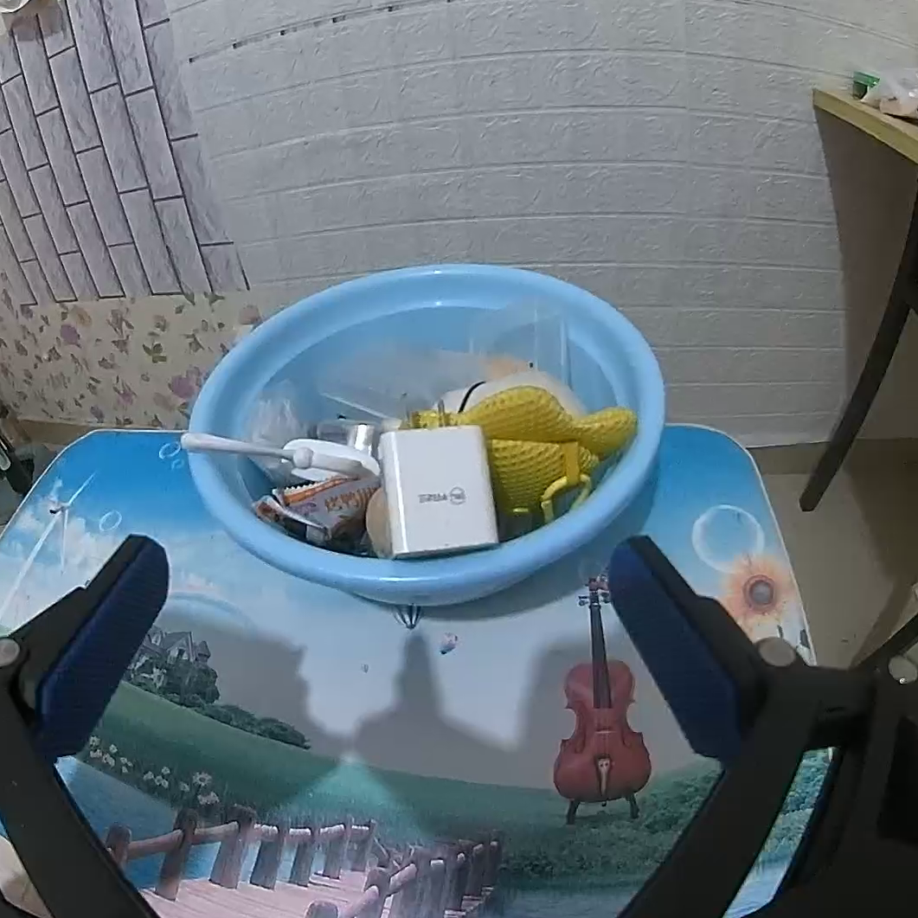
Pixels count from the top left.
The width across the white plug-in charger at (435, 473) works out to 3.8 cm.
The photo places the white plug-in charger at (435, 473) at a depth of 18.2 cm.
